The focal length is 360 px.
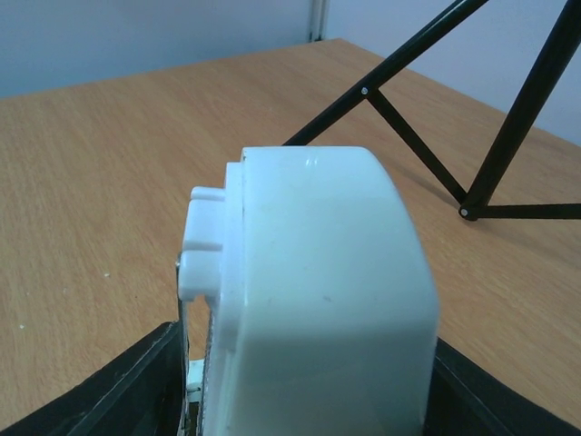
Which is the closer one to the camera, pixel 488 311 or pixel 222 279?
pixel 222 279

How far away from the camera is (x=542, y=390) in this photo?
9.12 inches

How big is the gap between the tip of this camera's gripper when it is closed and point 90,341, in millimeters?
201

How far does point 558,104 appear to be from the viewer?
0.475 metres

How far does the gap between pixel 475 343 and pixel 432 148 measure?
0.264m

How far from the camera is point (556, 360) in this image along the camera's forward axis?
248 millimetres

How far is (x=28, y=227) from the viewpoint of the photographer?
307mm

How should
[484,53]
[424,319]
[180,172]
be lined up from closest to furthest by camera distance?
[424,319]
[180,172]
[484,53]

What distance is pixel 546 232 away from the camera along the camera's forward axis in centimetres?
34.5

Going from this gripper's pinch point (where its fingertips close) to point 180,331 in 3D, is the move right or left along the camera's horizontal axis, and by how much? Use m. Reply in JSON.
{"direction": "left", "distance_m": 0.028}

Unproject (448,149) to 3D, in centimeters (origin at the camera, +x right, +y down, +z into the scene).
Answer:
(20.0, -8.3, 44.5)

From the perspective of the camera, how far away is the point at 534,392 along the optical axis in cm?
23.0

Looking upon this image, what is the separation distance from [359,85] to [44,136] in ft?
1.203

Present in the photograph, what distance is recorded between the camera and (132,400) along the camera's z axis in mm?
65

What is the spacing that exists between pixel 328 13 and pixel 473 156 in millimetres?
492

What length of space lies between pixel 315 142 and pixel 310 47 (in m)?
0.343

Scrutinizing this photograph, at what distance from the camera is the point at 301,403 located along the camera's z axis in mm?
64

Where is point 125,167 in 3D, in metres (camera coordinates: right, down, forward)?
(-0.172, -0.051, 0.377)

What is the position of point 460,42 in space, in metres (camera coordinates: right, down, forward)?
(0.268, -0.268, 0.548)

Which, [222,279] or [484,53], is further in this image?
[484,53]

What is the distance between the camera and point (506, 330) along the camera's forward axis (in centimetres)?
26.3

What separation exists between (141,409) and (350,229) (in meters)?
0.054

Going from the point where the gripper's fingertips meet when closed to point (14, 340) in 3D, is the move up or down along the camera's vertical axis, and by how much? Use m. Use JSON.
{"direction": "down", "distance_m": 0.049}

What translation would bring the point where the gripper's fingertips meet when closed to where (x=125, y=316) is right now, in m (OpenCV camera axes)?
(-0.116, 0.038, 0.156)

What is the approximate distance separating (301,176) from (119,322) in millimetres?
226

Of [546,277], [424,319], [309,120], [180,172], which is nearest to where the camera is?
[424,319]

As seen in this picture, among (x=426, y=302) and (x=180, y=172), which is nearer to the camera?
(x=426, y=302)
